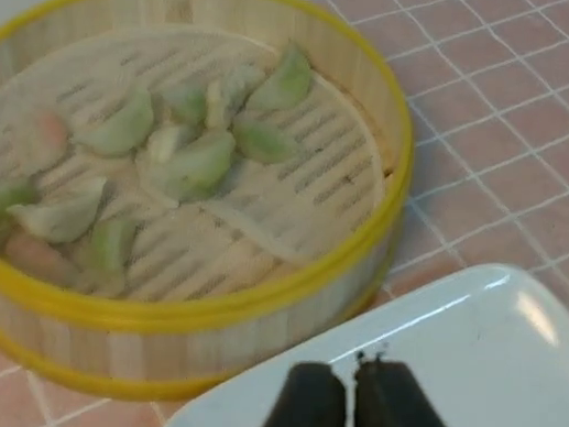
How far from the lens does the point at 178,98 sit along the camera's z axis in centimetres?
57.6

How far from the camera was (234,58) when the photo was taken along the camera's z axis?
618mm

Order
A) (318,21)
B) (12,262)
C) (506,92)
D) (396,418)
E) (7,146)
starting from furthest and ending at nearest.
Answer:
1. (506,92)
2. (318,21)
3. (7,146)
4. (12,262)
5. (396,418)

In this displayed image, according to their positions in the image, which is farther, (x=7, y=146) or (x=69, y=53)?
(x=69, y=53)

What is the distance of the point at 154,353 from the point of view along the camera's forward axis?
47.7cm

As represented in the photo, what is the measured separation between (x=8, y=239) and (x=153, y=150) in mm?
92

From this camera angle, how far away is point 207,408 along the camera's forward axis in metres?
0.48

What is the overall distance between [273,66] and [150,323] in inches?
8.50

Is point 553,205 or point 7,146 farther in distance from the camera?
point 553,205

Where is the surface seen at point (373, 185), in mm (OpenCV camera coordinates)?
(51, -16, 565)

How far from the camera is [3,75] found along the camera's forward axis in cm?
59.0

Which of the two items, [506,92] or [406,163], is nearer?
[406,163]

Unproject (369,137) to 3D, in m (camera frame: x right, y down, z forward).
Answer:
(0.050, -0.045, 0.586)

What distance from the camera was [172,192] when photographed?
1.786ft

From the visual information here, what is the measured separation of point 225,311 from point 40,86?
0.708 ft

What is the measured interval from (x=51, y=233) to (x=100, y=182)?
0.05 m

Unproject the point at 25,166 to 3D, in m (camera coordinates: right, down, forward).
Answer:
(-0.142, -0.026, 0.554)

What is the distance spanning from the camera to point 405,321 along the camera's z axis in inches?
20.75

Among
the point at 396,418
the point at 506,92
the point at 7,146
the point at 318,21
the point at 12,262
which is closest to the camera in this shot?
the point at 396,418

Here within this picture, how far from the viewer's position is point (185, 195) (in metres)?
0.55

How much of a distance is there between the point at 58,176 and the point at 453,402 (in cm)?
24.5

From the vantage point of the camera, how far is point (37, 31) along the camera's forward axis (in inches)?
23.69

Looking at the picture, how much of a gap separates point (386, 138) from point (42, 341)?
21.9 cm
